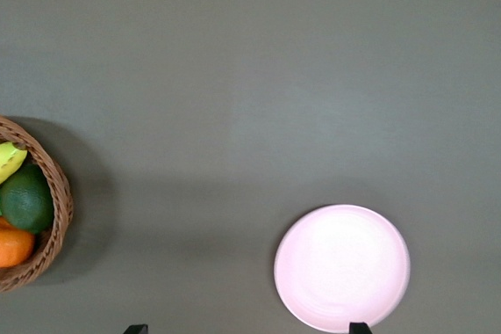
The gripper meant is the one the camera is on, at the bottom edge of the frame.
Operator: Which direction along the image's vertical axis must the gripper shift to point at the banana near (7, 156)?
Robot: up
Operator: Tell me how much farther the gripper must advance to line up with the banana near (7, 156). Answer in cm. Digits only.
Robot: 25.4
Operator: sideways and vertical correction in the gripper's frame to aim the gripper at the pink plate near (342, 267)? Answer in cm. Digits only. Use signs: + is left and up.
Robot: [-12.1, -7.5]
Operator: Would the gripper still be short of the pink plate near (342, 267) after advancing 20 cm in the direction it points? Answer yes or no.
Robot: Yes
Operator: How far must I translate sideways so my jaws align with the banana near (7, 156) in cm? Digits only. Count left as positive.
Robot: 30.3
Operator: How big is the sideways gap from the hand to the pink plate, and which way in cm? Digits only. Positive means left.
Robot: -12.1
